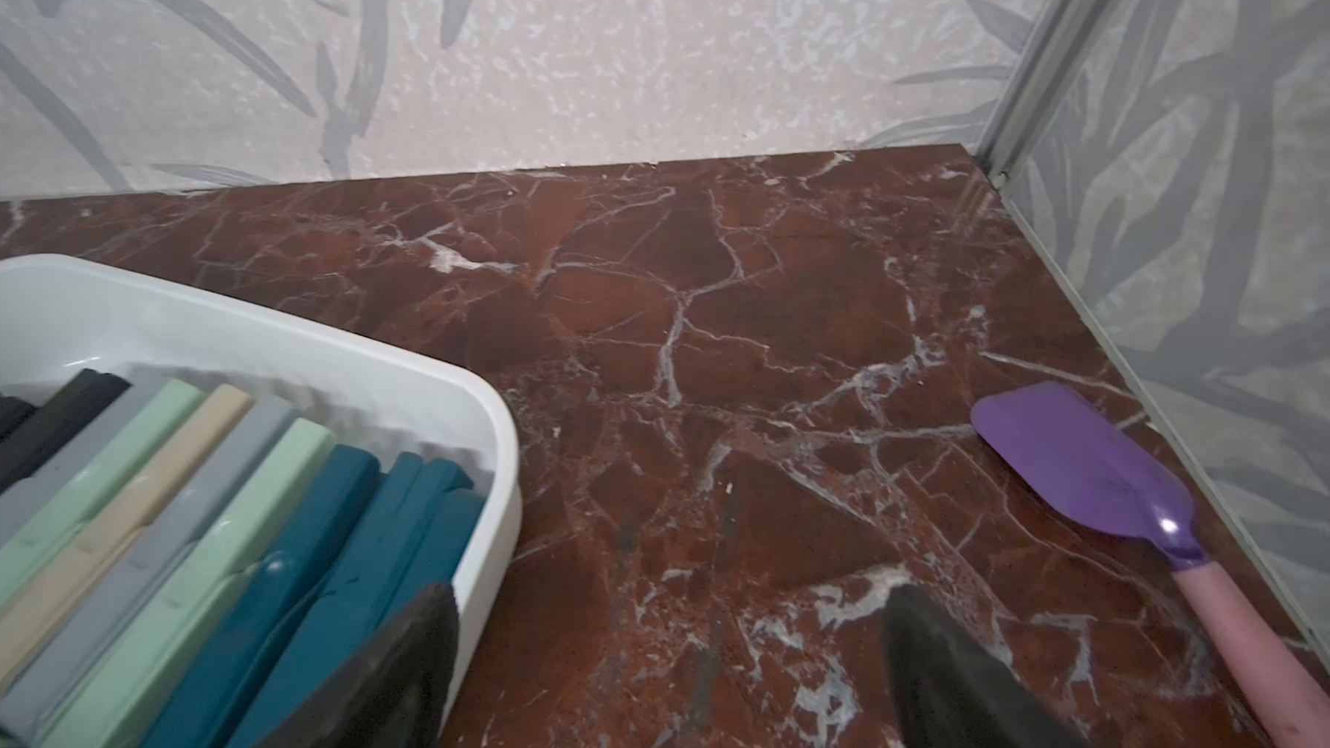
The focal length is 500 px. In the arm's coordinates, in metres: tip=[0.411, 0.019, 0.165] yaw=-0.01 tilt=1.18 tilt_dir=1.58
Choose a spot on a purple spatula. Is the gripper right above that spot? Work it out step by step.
Purple spatula: at (1096, 476)
Going straight down, the gripper lands at: (679, 703)
Gap right in the picture ≈ 0.208 m
Gap up in the picture ≈ 0.084 m
Picture right, in the arm's axes = (cos(yaw), sin(yaw)) = (cos(-0.01), sin(-0.01)) = (1.000, -0.010)
Picture up, in the arm's axes = (-sin(yaw), cos(yaw)) = (0.010, 1.000)
Move = gap right × picture right + gap up × picture up = 0.208 × (1.000, -0.010) + 0.084 × (0.010, 1.000) = (0.209, 0.082) m
Goal = tip + move = (0.411, 0.019) + (0.209, 0.082) = (0.620, 0.101) m
Length of the move = √(0.209² + 0.082²) = 0.225 m
Lined up (within 0.02 m)? 0.225 ≥ 0.02, so no
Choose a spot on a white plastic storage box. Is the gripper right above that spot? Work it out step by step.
White plastic storage box: at (437, 405)
Going straight down, the gripper lands at: (679, 703)
Gap right in the picture ≈ -0.118 m
Gap up in the picture ≈ 0.107 m
Picture right, in the arm's axes = (cos(yaw), sin(yaw)) = (cos(-0.01), sin(-0.01)) = (1.000, -0.010)
Picture up, in the arm's axes = (-sin(yaw), cos(yaw)) = (0.010, 1.000)
Move = gap right × picture right + gap up × picture up = -0.118 × (1.000, -0.010) + 0.107 × (0.010, 1.000) = (-0.117, 0.108) m
Goal = tip + move = (0.411, 0.019) + (-0.117, 0.108) = (0.294, 0.127) m
Length of the move = √((-0.117)² + 0.108²) = 0.159 m
Lined up (within 0.02 m)? 0.159 ≥ 0.02, so no
